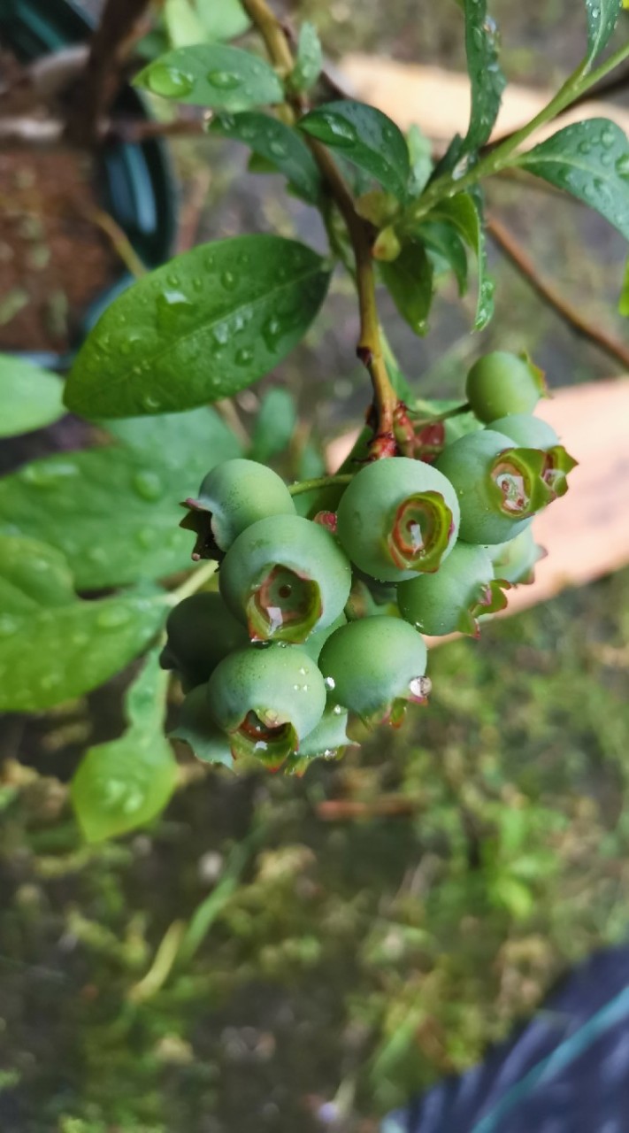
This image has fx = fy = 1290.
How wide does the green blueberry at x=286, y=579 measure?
1.2 cm
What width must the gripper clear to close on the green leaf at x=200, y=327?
1.7 cm
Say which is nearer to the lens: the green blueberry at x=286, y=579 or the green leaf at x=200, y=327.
the green blueberry
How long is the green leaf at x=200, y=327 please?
3.4 cm
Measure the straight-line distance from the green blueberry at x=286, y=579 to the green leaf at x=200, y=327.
4.9 cm
